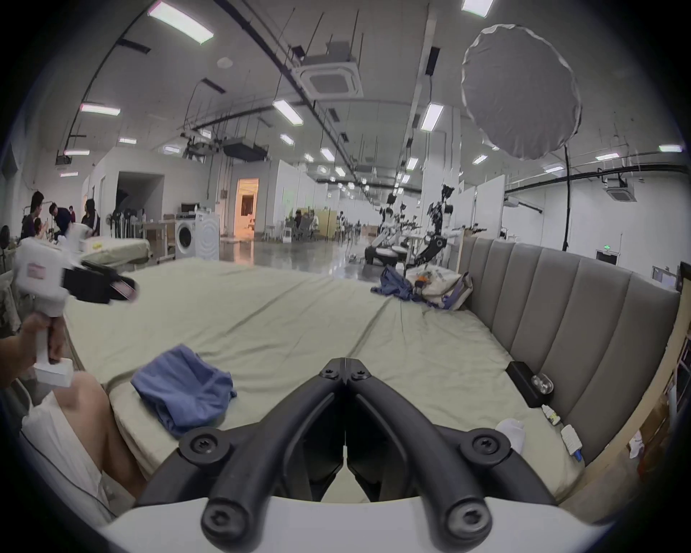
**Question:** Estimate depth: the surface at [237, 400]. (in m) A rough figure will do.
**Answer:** ~0.30 m

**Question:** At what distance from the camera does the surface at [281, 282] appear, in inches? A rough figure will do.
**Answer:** ~40 in

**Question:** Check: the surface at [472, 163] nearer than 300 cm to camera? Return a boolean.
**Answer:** false

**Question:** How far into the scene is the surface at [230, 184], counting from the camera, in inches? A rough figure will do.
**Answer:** ~271 in

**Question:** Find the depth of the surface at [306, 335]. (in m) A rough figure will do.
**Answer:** ~0.57 m

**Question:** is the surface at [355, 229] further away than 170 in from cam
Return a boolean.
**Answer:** true

